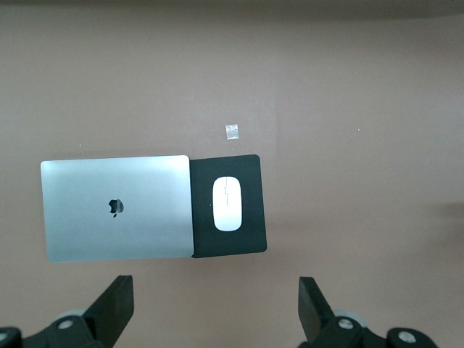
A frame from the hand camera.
How far would the fingers have to move in a straight line to touch the white mouse, in millimetres? Answer in JSON.
Answer: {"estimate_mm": 421}
How much further along its pointing direction must the tool tip go to reach the level of the small tape square, in millimetres? Answer in JSON.
Answer: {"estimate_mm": 430}
What left-right and up-down translation of the end effector aligns it with the small tape square, leaving depth alone, in millimetres? Answer in JSON. Positive means left and down.
Answer: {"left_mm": -3, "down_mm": -125}
